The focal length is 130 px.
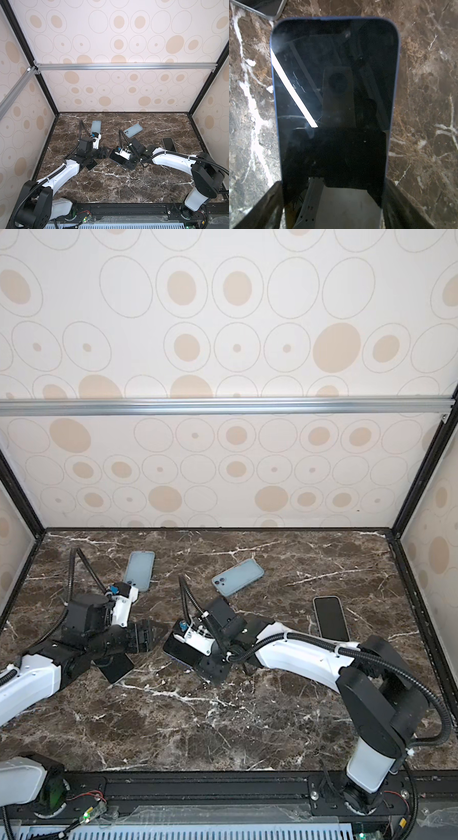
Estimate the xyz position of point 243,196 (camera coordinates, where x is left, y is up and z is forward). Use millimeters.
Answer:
(116, -88, 139)

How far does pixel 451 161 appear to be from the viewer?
0.185 metres

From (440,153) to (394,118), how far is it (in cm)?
7.8

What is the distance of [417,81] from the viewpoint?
0.184 metres

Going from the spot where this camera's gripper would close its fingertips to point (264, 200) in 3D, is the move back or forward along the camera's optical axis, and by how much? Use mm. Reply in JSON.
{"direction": "back", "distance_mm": 25}

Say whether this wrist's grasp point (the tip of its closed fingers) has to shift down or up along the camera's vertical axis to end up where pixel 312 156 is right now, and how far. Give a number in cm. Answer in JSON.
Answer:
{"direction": "up", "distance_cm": 2.5}

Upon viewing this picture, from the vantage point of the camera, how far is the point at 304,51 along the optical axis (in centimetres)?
6.8

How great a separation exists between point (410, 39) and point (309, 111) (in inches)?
7.27

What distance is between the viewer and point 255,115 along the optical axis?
5.74 inches

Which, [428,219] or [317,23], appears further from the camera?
[428,219]

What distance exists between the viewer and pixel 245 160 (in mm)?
141

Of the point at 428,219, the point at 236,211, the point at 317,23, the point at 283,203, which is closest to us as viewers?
the point at 317,23

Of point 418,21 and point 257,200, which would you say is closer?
point 257,200

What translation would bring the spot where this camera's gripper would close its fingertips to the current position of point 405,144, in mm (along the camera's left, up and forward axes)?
(-89, 13, 81)

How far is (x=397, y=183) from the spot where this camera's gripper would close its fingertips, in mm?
113

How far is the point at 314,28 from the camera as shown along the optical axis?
0.066m

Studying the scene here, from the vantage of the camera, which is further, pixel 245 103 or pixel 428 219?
pixel 428 219

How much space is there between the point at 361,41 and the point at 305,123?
5.4cm

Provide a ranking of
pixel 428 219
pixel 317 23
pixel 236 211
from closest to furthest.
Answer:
pixel 317 23 < pixel 236 211 < pixel 428 219

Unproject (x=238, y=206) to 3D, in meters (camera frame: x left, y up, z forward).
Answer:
(0.121, -0.099, 0.138)

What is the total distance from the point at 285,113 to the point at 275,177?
0.111m

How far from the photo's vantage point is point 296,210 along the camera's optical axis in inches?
3.48

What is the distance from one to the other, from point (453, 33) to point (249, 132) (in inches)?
11.95

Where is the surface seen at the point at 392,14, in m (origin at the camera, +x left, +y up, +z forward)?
(-0.067, 0.130, 0.183)

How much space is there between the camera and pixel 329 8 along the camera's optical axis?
0.168 metres

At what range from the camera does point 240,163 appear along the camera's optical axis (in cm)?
14.0

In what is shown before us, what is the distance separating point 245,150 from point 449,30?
0.313 m
